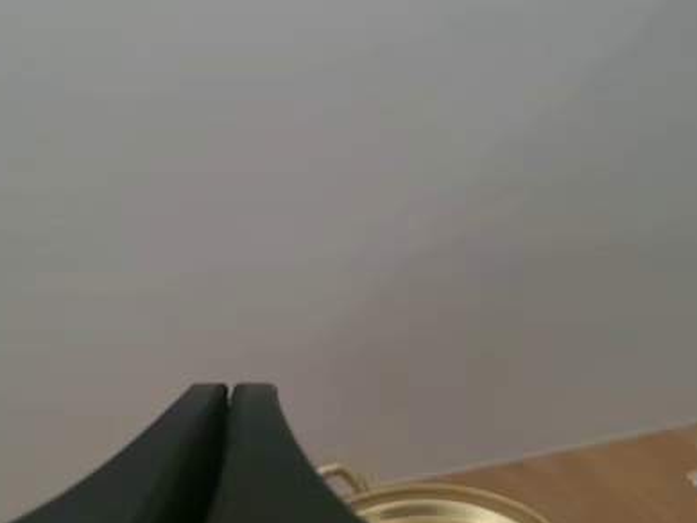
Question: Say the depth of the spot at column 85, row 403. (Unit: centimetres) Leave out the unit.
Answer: 50.1

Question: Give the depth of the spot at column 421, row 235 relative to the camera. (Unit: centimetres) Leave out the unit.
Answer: 50.5

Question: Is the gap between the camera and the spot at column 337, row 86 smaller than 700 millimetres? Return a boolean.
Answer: true

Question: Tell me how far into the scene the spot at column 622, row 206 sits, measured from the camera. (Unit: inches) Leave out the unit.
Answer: 20.6

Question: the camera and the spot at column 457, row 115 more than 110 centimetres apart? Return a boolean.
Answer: false

